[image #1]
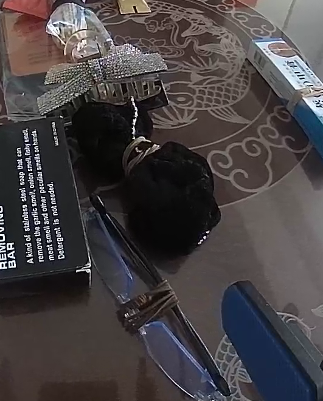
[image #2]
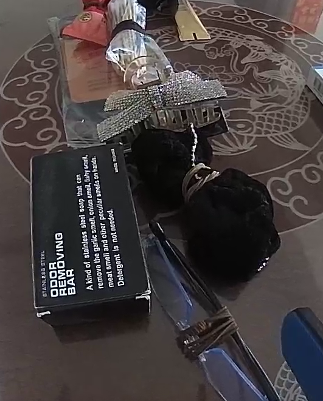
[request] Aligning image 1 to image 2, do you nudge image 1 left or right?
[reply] Right
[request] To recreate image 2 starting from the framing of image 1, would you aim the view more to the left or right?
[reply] Left
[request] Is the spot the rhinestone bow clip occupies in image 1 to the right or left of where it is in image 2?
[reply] Left
